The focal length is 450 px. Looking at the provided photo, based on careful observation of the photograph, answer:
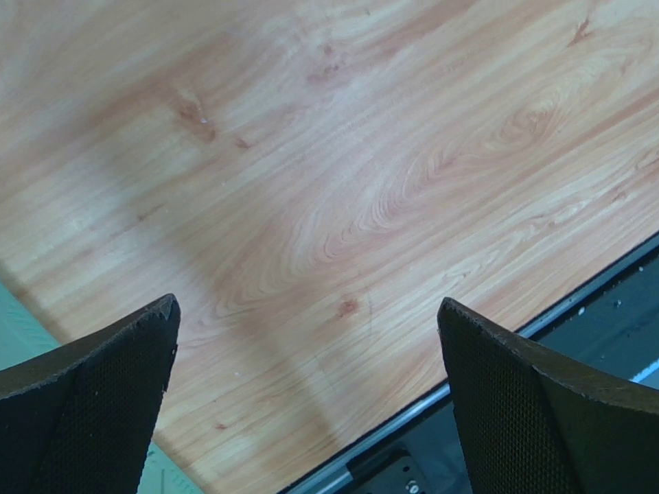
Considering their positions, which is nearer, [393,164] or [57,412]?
[57,412]

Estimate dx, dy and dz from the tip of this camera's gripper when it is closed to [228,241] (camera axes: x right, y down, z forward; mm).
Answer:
(-59, -24, 141)

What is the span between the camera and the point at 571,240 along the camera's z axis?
0.391 meters

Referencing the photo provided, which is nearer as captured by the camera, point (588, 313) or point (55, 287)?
point (55, 287)

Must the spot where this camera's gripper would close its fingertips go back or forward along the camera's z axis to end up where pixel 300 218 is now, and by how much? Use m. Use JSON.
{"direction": "forward", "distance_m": 0.153}

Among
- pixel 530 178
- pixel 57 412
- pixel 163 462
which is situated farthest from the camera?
pixel 530 178

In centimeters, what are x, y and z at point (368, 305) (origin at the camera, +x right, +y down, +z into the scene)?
(2.9, 4.5, 34.1)

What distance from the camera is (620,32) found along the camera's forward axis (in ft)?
1.125

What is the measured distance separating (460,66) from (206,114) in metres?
0.174

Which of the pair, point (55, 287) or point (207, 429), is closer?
point (55, 287)

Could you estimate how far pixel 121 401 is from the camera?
10.0 cm

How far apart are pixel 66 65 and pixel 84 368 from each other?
0.212m

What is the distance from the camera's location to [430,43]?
29.5cm

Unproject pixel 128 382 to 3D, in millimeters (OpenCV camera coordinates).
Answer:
(-49, 33, 105)

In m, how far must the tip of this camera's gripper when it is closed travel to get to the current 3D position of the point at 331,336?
0.196

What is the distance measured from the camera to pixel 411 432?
1.288 ft

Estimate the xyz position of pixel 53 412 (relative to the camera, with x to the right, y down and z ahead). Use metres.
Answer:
(-0.048, 0.029, 0.074)

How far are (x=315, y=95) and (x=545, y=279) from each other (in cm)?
25.9

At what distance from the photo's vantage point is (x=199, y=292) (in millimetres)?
293

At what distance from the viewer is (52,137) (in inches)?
9.39

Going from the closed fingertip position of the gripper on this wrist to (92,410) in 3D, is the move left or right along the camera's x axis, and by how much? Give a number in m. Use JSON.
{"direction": "left", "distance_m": 0.041}

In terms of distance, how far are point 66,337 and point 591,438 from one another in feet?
0.956

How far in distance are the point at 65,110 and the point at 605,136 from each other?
39.1cm

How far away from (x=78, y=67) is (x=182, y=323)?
0.165 meters

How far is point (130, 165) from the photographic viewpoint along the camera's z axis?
256mm

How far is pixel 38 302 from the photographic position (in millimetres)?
260

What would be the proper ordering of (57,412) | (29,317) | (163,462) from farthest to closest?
(163,462) > (29,317) > (57,412)
